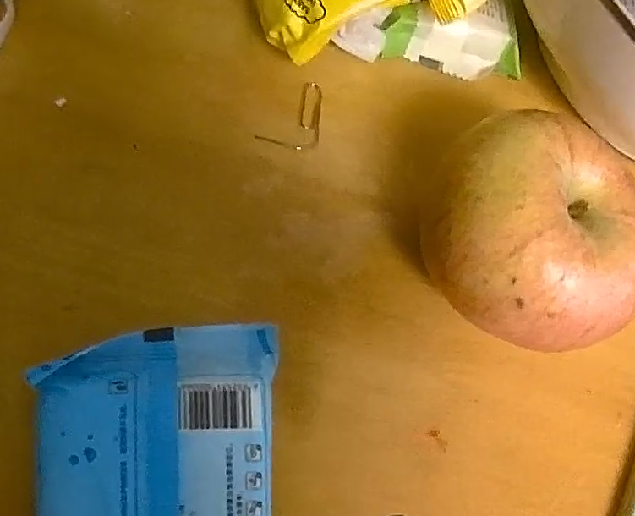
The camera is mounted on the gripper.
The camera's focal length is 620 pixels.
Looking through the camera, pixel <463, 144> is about 18 centimeters away.
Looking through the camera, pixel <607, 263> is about 16 centimeters away.
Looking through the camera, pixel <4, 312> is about 18 centimeters away.
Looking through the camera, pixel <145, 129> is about 21 centimeters away.
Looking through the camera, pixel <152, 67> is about 22 centimeters away.
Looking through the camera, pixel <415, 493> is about 19 centimeters away.
